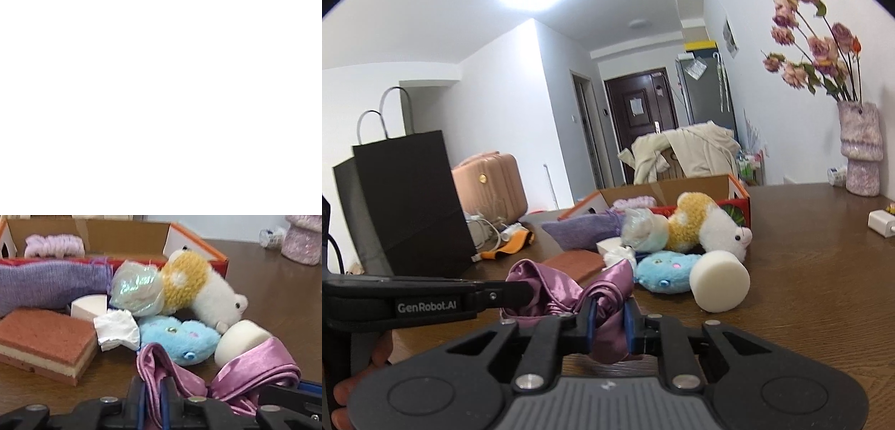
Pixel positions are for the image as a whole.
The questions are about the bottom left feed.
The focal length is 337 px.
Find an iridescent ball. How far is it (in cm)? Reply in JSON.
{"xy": [138, 287], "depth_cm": 33.1}
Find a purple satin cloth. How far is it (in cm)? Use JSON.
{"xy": [249, 365], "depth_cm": 18.5}
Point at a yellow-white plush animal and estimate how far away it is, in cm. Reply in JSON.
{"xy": [200, 288], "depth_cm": 38.3}
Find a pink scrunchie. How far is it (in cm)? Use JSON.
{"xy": [53, 245], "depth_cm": 52.3}
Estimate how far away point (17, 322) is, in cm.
31.4
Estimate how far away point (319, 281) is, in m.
0.684
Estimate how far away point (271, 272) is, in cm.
67.2
